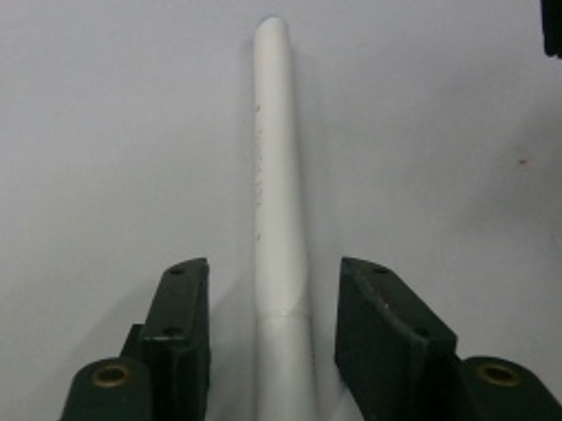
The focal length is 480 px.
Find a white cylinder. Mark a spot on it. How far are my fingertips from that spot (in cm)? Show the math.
Where the fingertips would meet: at (276, 296), depth ~ 11.4 cm
White cylinder: at (285, 391), depth ~ 9.5 cm
Forward = object depth - fingertip depth = 9.5 - 11.4 = -1.9 cm
Right of the fingertips ~ 0.0 cm
Down from the fingertips ~ 1.8 cm
Distance = sqrt(forward**2 + right**2 + down**2) = sqrt((-1.9)**2 + 0.0**2 + 1.8**2) = 2.6 cm
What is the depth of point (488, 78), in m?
0.172
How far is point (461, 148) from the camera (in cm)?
15.1
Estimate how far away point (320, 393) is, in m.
0.107
